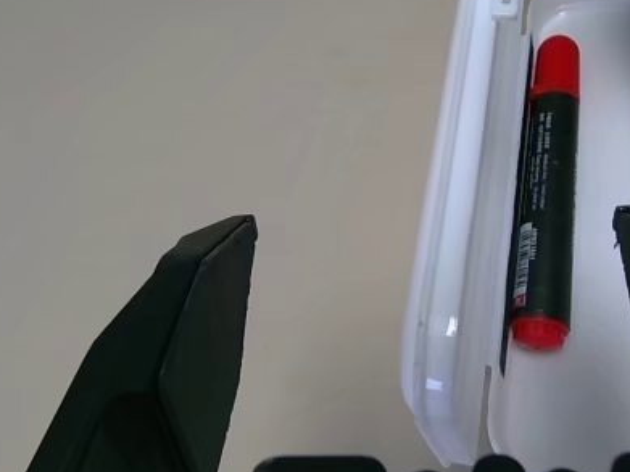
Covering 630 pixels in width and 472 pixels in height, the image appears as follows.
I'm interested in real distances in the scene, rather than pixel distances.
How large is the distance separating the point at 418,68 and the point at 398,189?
0.214 ft

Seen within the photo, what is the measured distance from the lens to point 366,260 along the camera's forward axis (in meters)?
0.238

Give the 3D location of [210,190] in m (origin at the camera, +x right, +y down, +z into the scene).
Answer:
(-0.046, -0.020, 0.289)

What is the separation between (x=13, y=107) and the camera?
1.277ft

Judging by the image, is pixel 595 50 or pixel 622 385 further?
pixel 595 50

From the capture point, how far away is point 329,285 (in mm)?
239

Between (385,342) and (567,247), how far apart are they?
0.069 meters

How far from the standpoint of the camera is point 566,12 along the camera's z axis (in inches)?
10.04

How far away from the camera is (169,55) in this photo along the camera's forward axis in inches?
14.00

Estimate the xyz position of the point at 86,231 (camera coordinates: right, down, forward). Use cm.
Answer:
(-10.5, -0.3, 30.7)

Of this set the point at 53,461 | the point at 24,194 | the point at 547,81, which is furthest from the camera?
the point at 24,194

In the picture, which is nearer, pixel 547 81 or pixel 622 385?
pixel 622 385

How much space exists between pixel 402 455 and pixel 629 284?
10.8 centimetres

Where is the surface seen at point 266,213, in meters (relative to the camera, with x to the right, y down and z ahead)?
(-0.020, -0.010, 0.269)

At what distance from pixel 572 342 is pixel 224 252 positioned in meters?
0.128

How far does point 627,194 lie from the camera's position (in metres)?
0.206

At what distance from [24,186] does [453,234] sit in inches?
11.05

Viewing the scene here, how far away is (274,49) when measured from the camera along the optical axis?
0.323m

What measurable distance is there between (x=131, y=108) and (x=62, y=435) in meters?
0.290

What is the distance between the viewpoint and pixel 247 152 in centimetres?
29.2

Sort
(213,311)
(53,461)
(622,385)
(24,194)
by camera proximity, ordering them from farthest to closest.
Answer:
(24,194) > (622,385) > (213,311) > (53,461)

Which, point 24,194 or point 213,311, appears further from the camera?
point 24,194

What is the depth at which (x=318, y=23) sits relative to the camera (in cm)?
32.0
